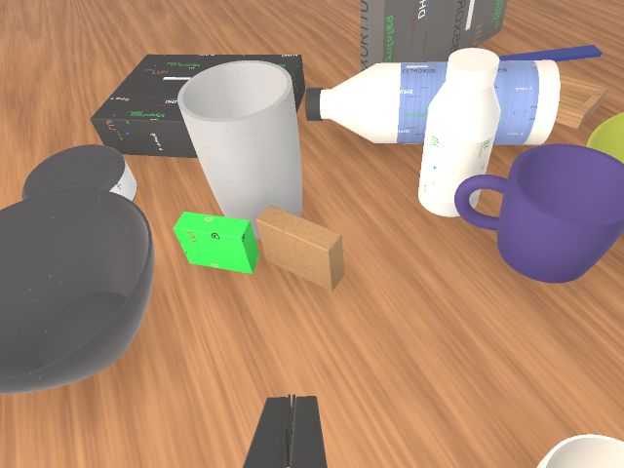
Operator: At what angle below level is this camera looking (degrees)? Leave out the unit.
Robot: 48
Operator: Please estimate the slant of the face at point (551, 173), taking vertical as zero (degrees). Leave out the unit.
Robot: 3
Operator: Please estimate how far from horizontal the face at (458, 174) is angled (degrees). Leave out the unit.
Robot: 90
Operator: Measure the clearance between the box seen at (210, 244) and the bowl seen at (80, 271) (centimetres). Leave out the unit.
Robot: 2
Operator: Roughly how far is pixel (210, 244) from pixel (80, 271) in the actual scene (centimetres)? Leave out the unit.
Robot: 10
